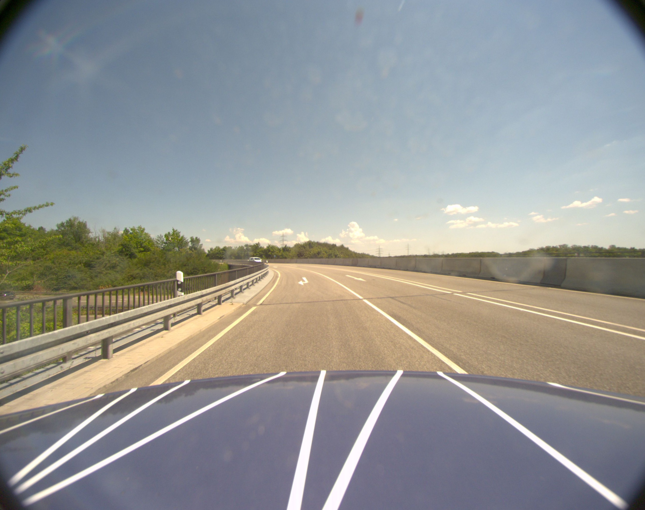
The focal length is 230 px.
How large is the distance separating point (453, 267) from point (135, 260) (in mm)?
70726

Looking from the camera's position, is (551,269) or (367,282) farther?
(367,282)

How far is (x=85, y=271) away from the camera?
53.3m

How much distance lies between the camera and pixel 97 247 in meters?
71.6

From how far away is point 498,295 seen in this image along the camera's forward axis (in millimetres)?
8324

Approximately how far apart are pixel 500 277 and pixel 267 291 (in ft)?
40.2

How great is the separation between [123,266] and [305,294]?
6627 cm

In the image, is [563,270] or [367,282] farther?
[367,282]

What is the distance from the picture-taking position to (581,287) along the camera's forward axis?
27.2ft

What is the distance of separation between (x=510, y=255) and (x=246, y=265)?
4976 centimetres

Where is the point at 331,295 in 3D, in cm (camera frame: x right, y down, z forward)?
(33, 168, 1009)

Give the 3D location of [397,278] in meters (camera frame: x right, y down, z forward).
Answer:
(5.18, 1.43, 15.83)

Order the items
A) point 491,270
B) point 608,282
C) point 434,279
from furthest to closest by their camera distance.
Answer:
point 434,279
point 491,270
point 608,282

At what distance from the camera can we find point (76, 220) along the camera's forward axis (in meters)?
70.2

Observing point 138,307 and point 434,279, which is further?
point 434,279

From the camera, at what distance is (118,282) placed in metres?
52.3

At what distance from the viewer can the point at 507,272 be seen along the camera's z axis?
1156 cm

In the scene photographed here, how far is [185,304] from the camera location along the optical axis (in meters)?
5.24

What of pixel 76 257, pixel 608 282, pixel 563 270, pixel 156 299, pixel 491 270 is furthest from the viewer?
pixel 76 257

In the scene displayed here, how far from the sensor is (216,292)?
22.8 ft

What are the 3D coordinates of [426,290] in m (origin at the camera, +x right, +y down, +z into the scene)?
(4.68, 1.49, 10.28)

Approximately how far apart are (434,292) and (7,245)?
1463cm

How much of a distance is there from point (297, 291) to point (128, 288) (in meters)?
60.1
